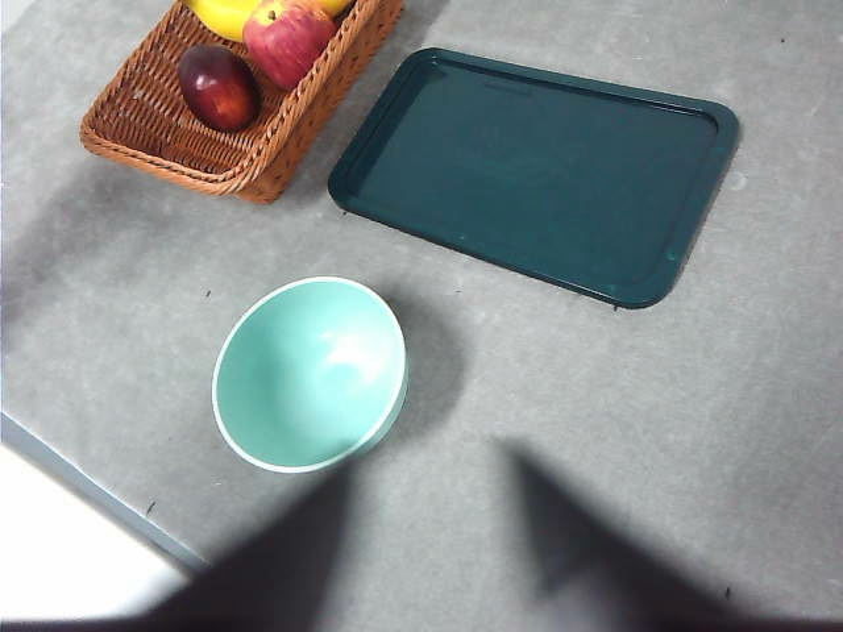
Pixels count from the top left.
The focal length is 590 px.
<question>For alignment with the dark teal tray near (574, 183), how should the TCP move across and up or down in its own frame? Use millimetres.</question>
<answer>99 mm right, then 7 mm up</answer>
<question>The mint-green ceramic bowl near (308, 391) sits on which side of the fingers, left or right?</question>
<answer>left</answer>
<question>How much further along its pointing direction must the tool tip go to reach the level of the mint-green ceramic bowl? Use millimetres.</question>
<answer>245 mm</answer>
<question>Depth reading at the dark teal tray? Use millimetres.</question>
<answer>414 mm</answer>
